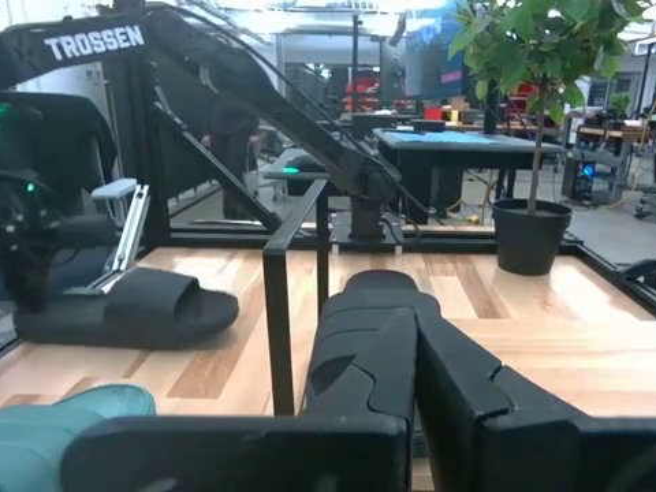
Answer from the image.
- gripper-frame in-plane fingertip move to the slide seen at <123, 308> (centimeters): left 27, then down 16
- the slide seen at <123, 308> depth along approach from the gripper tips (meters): 0.31
